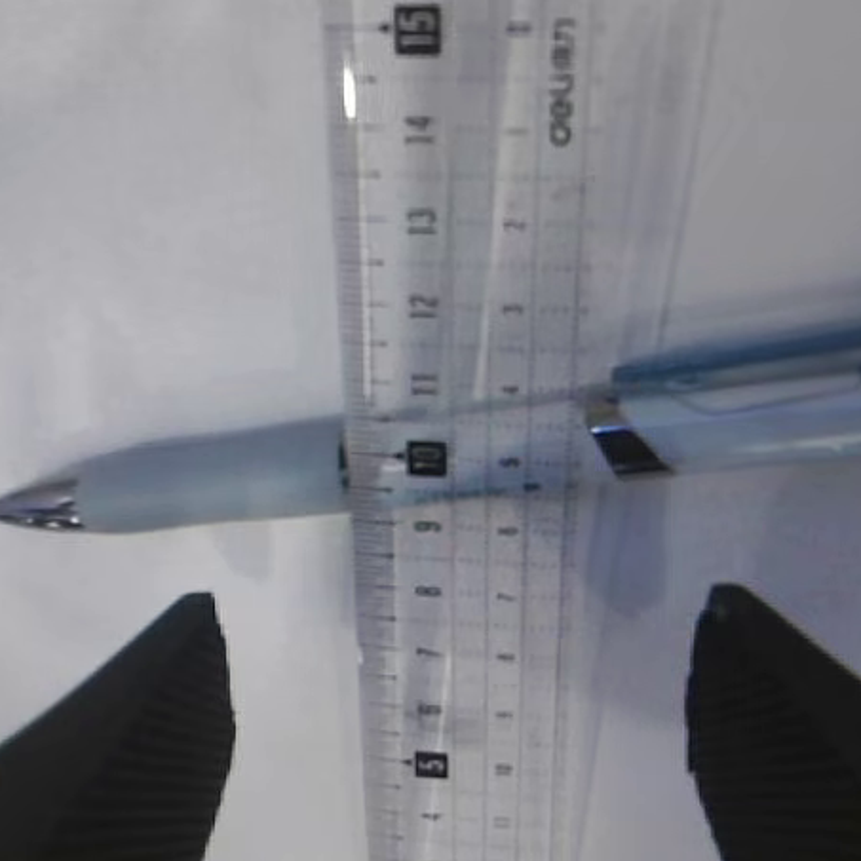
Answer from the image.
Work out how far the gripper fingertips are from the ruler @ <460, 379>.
0.031 metres.
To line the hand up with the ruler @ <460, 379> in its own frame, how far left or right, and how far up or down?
Right: 0.001 metres / up: 0.028 metres.
